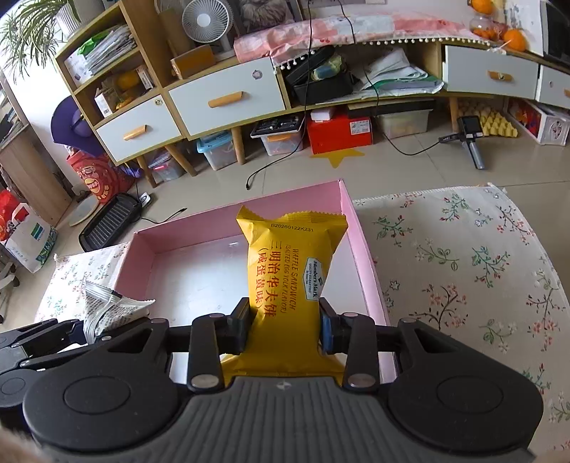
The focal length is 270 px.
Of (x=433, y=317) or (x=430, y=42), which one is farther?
(x=430, y=42)

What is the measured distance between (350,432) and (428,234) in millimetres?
236

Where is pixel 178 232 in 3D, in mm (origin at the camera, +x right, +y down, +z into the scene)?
(-118, -11, 286)

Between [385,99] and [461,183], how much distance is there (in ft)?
1.160

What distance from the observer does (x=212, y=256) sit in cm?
28.2

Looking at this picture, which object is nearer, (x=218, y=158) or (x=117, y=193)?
(x=218, y=158)

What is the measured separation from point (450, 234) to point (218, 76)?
76.9cm

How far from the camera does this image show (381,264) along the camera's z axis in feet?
0.747

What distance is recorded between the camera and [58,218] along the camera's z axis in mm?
1311

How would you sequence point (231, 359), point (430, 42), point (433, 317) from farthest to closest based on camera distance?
point (430, 42) > point (433, 317) > point (231, 359)

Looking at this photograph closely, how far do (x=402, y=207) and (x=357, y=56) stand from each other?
2.374 ft

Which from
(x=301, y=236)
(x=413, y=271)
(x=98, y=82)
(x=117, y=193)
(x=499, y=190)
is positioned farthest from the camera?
(x=117, y=193)

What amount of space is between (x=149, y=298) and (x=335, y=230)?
0.232 m

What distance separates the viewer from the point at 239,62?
656 millimetres

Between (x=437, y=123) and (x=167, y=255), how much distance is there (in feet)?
3.418

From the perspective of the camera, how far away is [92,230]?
100.4 centimetres

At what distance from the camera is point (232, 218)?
276mm

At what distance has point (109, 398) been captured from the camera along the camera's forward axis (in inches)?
1.65

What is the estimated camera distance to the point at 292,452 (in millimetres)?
35

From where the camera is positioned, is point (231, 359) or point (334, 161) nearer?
point (231, 359)

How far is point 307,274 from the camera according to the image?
120 millimetres

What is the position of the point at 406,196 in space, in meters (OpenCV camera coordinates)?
(0.138, -0.051, 0.271)

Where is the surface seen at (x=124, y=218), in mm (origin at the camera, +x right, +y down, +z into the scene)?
(-647, -96, 950)
